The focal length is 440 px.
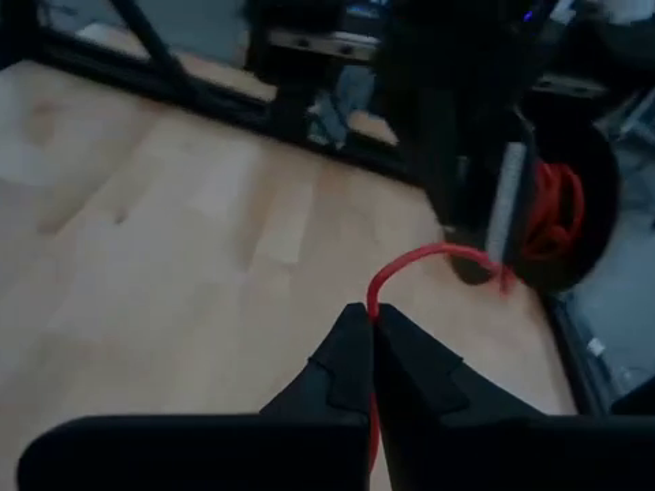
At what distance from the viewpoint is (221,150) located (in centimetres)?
55.6

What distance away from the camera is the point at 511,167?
0.15m

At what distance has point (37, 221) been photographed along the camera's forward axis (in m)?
0.40

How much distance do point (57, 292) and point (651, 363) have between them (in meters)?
2.07

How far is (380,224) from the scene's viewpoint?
0.55 metres

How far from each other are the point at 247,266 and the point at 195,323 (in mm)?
83

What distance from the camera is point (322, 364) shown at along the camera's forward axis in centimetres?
7.1

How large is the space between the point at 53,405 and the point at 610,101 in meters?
0.38

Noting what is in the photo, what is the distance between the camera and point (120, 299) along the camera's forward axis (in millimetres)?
364

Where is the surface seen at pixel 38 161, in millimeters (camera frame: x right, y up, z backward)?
(-295, 86, -448)

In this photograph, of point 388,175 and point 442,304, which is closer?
point 442,304

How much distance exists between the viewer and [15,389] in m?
0.29

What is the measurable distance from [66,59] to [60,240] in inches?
12.76

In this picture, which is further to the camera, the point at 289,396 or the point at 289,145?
the point at 289,145

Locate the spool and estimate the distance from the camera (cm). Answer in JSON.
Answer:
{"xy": [550, 205], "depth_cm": 15.5}

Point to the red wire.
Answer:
(375, 299)

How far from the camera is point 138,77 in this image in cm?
59.3

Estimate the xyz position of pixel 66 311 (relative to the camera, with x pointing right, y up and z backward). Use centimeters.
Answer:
(-20.4, -5.2, -34.2)

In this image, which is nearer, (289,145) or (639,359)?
(289,145)

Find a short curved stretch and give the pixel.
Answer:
(434, 253)
